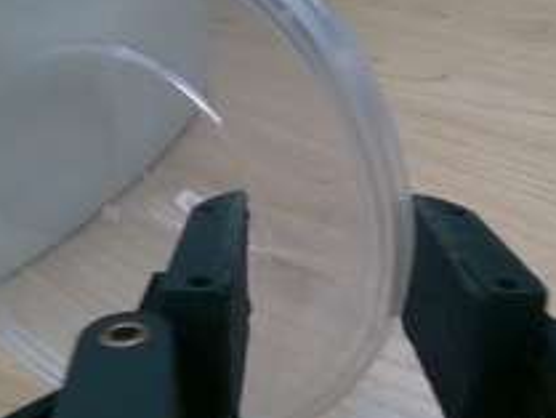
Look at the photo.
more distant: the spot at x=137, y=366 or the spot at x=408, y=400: the spot at x=408, y=400
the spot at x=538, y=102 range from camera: 24 centimetres
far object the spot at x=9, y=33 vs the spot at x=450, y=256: the spot at x=9, y=33
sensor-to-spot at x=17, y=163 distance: 17 centimetres
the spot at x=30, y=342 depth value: 17 centimetres
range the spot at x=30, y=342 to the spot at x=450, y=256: 13 centimetres
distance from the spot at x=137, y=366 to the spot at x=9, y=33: 11 centimetres
